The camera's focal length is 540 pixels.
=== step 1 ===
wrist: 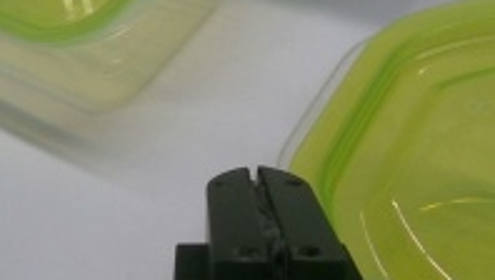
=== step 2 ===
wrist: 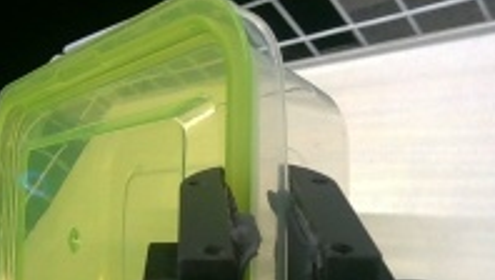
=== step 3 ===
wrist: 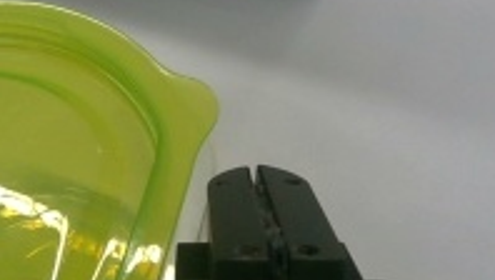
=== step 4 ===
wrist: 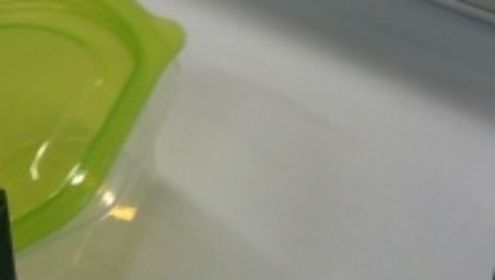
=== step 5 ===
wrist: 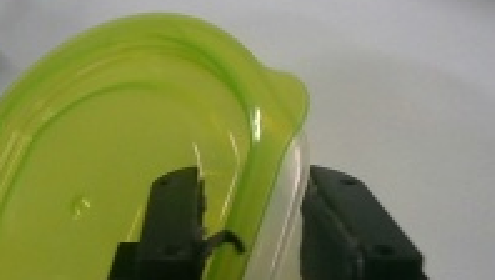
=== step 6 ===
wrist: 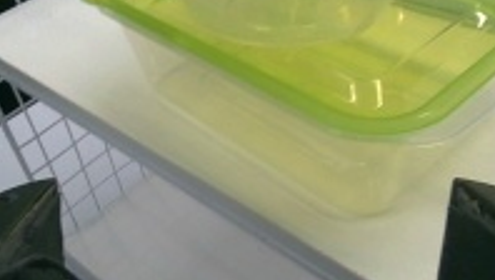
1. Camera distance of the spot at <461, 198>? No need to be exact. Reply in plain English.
Around 4 inches.
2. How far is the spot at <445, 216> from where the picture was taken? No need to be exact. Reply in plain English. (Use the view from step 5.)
The depth is 6 inches.
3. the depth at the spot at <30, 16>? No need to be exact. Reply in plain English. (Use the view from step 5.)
Looks like 12 inches.
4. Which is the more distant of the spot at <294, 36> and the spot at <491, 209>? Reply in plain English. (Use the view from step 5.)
That's the spot at <294, 36>.
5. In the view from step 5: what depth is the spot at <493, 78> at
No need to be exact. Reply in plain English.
Close to 6 inches.
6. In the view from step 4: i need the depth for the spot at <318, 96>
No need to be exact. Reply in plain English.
The spot at <318, 96> sits about 8 inches away.
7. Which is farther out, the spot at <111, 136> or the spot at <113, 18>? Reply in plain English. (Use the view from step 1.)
The farther one is the spot at <111, 136>.
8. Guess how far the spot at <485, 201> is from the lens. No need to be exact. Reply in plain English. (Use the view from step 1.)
Approximately 7 inches.
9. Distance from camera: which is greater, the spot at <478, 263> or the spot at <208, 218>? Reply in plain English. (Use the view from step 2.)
Probably the spot at <478, 263>.
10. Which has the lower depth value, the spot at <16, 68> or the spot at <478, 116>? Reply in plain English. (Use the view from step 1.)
The spot at <478, 116> sits closer.
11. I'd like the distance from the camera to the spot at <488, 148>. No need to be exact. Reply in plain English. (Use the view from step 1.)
About 7 inches.
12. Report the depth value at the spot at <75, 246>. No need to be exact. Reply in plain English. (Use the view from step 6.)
Roughly 16 inches from the viewpoint.
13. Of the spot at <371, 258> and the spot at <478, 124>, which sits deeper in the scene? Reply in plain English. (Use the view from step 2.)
It would be the spot at <478, 124>.
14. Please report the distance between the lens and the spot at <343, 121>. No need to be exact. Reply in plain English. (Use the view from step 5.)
It's 7 inches away.
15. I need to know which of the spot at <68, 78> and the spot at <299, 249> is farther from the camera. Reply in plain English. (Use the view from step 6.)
Looks like the spot at <68, 78>.
